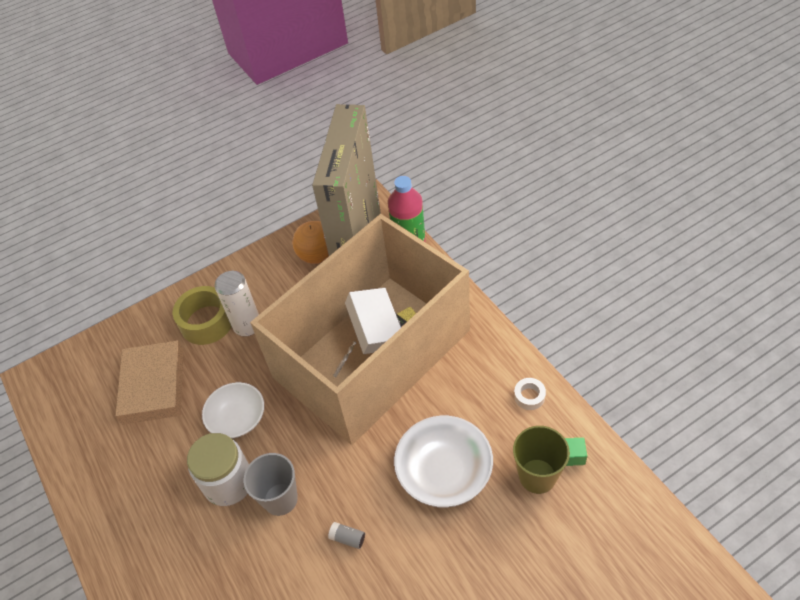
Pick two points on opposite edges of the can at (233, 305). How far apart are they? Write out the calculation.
Physical size ~ 5.1 cm
Endpoints: (224, 309), (252, 298)
Size in the image = sqrt((252 - 224)**2 + (309 - 298)**2) = 30 px
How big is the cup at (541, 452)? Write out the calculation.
Physical size ~ 9.4 cm
Endpoints: (535, 426), (550, 489)
Size in the image = sqrt((550 - 535)**2 + (489 - 426)**2) = 65 px
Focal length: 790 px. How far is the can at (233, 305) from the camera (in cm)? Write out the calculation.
Distance = focal length * physical size / size in the image = 790 * 5.1 / 30 = 134.3 cm
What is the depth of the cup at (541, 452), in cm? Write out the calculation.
Distance = focal length * physical size / size in the image = 790 * 9.4 / 65 = 114.2 cm
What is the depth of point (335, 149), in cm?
129.7
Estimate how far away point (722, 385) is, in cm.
232.0
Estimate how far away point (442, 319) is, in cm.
129.6
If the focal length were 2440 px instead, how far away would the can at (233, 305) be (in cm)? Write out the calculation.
Distance = focal length * physical size / size in the image = 2440 * 5.1 / 30 = 414.8 cm
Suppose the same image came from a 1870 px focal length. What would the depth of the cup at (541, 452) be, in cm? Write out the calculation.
Distance = focal length * physical size / size in the image = 1870 * 9.4 / 65 = 270.4 cm
